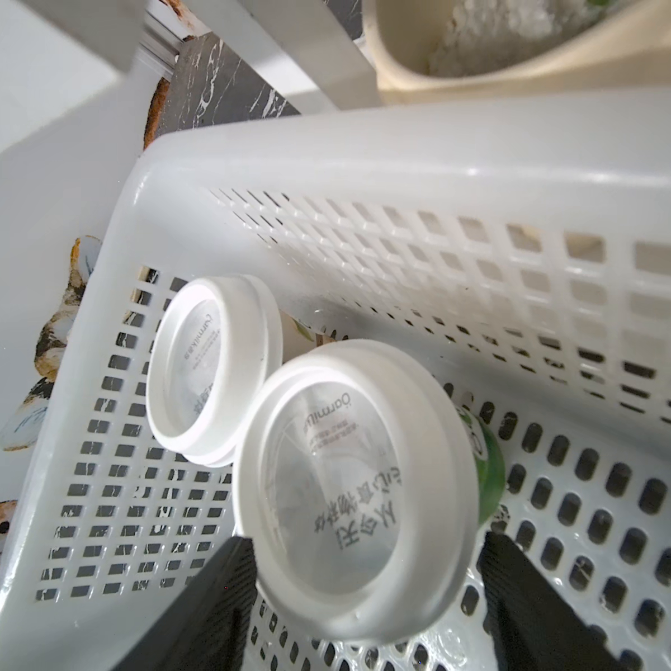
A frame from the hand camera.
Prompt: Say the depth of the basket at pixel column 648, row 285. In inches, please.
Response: Approximately 2.5 in

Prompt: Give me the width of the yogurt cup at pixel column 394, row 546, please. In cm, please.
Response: Approximately 7.0 cm

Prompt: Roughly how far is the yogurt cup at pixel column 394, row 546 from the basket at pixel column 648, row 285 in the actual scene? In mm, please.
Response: Approximately 71 mm

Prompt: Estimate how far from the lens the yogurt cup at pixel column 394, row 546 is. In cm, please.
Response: Approximately 8.7 cm

